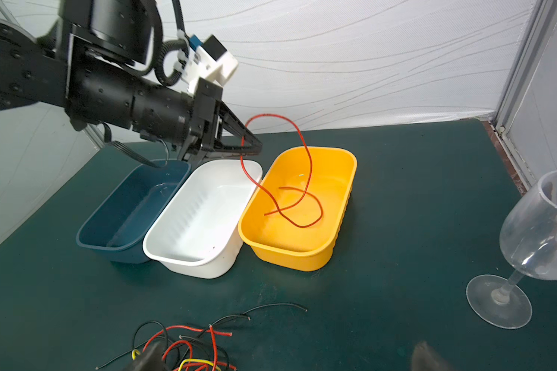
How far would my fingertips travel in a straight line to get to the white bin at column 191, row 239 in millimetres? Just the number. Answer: 450
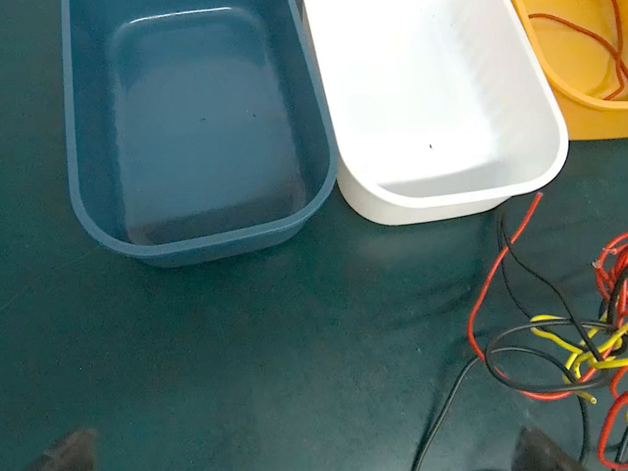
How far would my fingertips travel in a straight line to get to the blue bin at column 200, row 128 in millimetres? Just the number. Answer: 285
